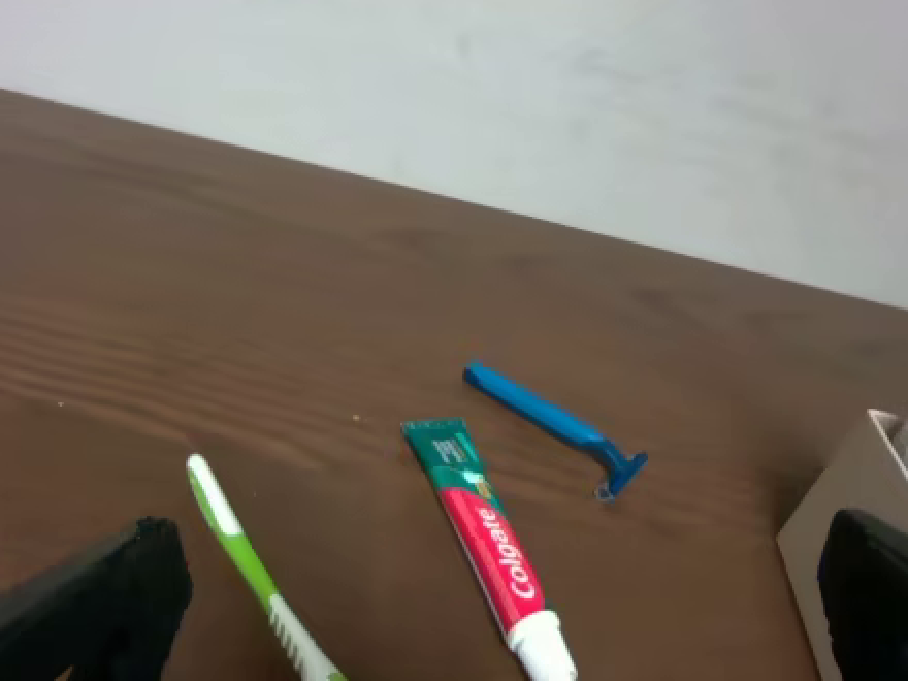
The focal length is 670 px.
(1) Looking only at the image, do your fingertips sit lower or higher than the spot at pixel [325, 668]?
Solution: higher
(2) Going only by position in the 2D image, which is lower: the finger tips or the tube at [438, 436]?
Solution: the finger tips
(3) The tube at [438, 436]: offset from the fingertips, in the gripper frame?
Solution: left: 2.5 centimeters, then down: 13.1 centimeters, then forward: 20.2 centimeters
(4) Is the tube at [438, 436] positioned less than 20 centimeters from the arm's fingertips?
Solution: no
